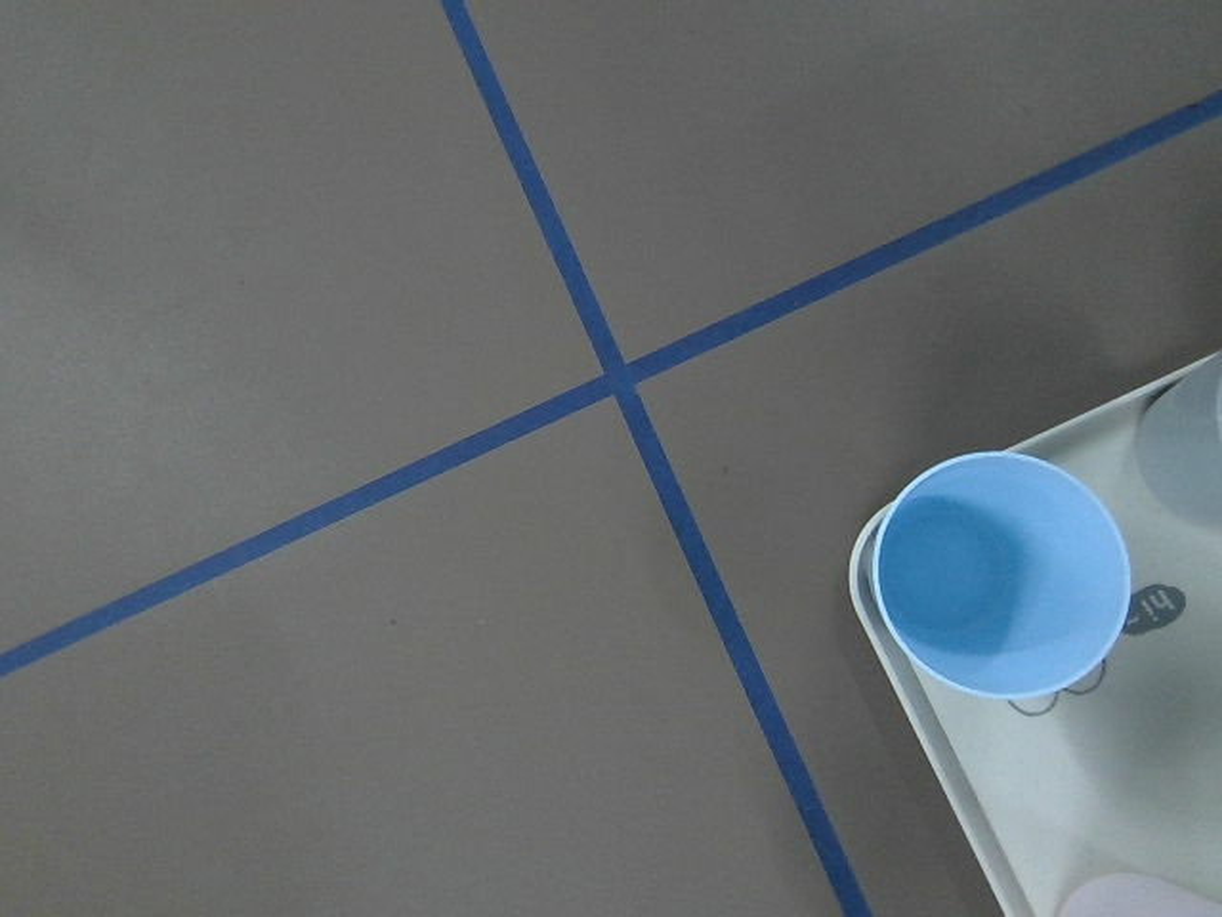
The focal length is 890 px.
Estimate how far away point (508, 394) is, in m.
0.395
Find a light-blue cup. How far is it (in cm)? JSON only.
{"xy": [999, 572], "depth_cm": 34.6}
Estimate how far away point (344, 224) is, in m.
0.415
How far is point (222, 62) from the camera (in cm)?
43.5
